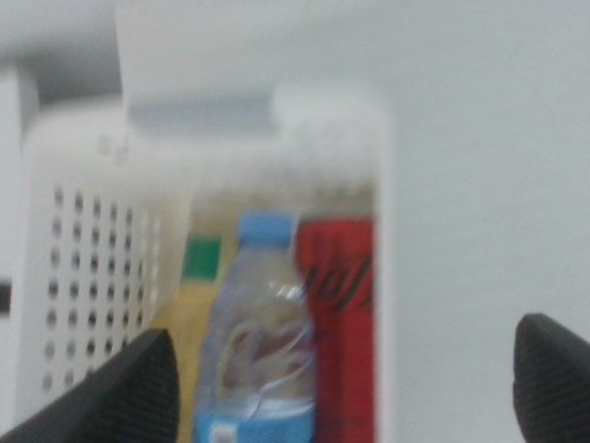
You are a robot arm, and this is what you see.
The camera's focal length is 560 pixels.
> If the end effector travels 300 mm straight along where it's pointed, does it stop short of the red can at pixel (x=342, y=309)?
no
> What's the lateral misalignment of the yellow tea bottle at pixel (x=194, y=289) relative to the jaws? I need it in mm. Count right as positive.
-89
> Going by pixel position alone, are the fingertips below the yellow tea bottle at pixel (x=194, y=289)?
yes
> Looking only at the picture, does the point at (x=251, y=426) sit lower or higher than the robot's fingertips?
lower
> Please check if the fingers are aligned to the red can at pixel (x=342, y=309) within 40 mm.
no
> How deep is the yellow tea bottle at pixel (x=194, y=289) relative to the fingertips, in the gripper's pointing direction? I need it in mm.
208
